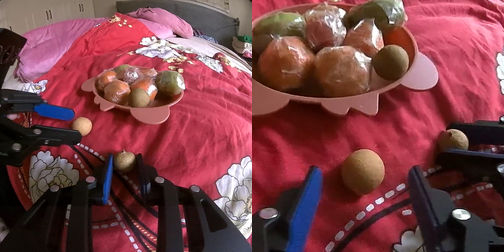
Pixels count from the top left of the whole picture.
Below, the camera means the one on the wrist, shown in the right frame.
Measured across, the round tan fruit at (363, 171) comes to 27 mm.
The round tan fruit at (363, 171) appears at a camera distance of 124 mm.
